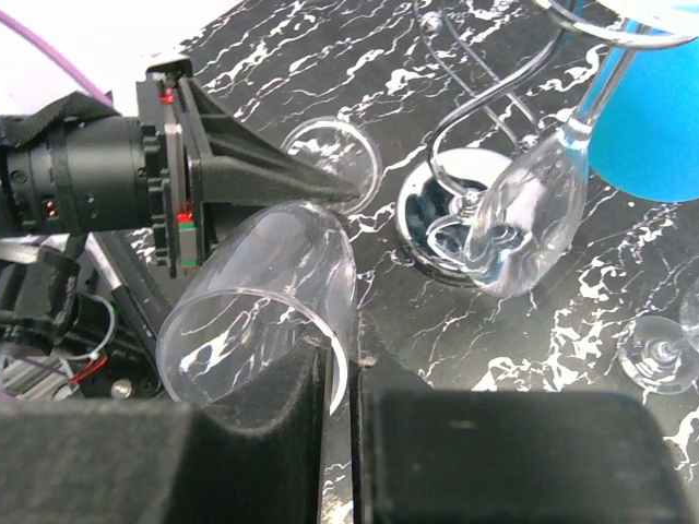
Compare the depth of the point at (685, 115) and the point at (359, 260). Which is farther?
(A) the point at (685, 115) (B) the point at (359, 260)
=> B
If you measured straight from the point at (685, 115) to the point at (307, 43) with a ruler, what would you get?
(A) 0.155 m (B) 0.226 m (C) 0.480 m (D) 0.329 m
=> C
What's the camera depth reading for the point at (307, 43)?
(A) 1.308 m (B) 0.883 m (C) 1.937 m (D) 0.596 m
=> D
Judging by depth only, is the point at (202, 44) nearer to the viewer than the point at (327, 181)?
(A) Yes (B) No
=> B
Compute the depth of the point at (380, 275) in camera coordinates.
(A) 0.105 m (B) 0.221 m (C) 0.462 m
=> C
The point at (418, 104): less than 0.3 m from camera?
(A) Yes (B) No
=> B
